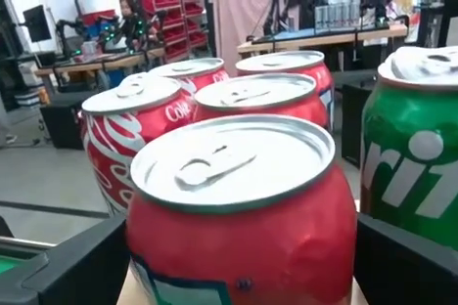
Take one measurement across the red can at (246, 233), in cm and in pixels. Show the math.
Physical size ≈ 6.1 cm
Edges: (127, 233), (356, 233)
Apparent size = 356 − 127 = 229 px
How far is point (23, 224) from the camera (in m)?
2.16
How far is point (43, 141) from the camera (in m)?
3.72
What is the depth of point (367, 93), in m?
1.89
